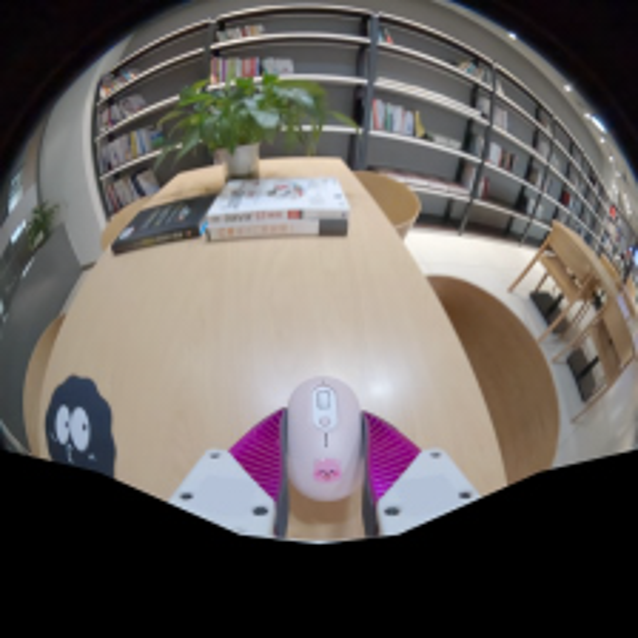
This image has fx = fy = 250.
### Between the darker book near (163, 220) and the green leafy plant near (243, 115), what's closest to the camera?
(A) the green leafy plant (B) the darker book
(A)

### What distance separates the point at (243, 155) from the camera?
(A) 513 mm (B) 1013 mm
(A)

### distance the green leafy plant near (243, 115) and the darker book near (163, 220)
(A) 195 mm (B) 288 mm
(B)

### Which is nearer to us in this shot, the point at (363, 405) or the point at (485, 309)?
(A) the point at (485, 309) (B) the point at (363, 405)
(B)

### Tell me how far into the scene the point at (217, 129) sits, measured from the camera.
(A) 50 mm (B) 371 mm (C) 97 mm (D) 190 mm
(B)

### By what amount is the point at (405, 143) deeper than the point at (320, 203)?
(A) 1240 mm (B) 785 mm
(A)

